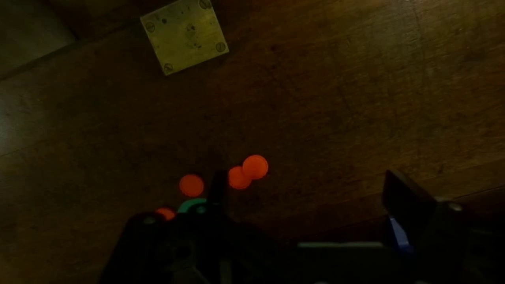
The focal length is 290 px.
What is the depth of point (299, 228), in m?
0.398
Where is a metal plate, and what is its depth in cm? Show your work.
Location: (185, 37)
Edges: (152, 45), (218, 20)
Size in pixels = √((218 - 152)² + (45 - 20)²) = 71 px
Actual size ≈ 7.8 cm
Depth = focal length · actual size / size in pixels = 290 · 7.8 / 71 = 31.9 cm
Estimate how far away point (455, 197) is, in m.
0.365
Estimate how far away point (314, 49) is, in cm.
30.9
